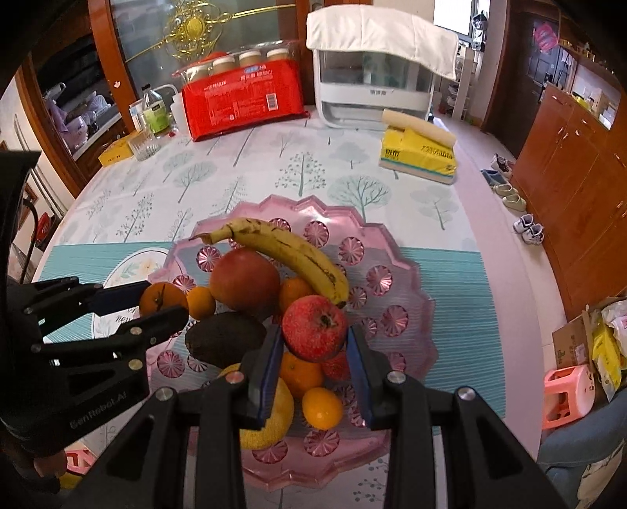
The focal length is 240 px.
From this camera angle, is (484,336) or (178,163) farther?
(178,163)

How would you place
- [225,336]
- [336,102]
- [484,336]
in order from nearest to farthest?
[225,336] < [484,336] < [336,102]

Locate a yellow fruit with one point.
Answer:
(274, 417)

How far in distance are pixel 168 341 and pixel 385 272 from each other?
224 millimetres

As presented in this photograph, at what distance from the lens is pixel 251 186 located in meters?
0.373

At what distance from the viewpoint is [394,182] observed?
1.186 feet

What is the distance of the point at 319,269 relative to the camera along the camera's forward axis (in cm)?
21.7

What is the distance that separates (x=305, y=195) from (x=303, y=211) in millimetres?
111

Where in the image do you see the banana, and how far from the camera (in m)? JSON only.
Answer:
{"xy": [290, 251], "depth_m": 0.229}

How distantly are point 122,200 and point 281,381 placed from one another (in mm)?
536

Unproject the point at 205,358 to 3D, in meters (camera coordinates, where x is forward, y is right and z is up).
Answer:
(0.192, -0.100, -0.082)

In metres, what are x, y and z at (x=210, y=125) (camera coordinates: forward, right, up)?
(0.456, -0.247, 0.343)

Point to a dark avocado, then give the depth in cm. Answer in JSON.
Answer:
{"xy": [223, 339], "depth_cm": 19.0}

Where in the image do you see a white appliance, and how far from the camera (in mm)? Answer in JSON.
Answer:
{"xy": [376, 98], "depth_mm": 378}

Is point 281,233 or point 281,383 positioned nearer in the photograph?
point 281,383

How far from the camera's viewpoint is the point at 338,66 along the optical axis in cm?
34.1

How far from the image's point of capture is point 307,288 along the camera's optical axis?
0.750 feet

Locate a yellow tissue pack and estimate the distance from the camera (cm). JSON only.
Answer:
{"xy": [419, 157], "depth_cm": 33.7}

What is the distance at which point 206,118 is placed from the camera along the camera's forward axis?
17.45 inches

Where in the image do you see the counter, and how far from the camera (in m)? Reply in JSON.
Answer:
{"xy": [243, 172], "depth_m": 0.396}

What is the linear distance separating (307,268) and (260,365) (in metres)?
0.141

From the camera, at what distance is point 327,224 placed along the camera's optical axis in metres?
0.250

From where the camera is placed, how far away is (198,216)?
346mm
